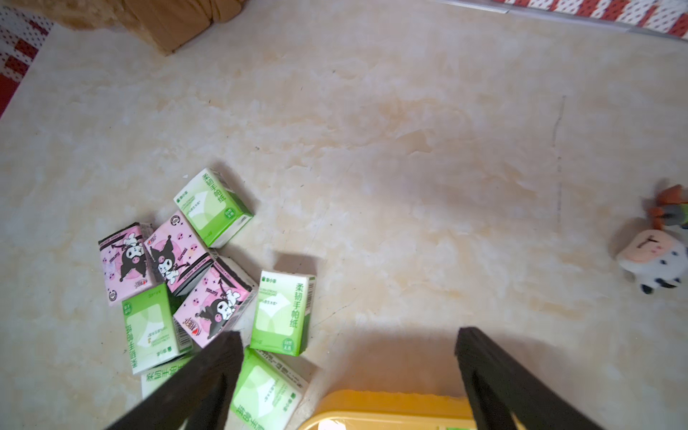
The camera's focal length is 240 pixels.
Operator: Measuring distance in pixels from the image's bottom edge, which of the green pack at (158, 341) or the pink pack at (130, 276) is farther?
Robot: The pink pack.
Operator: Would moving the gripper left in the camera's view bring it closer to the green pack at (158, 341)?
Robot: Yes.
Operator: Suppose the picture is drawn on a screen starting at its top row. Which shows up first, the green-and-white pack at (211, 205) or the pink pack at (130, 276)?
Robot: The green-and-white pack.
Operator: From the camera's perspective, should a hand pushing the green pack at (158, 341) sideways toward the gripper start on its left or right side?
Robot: Left.
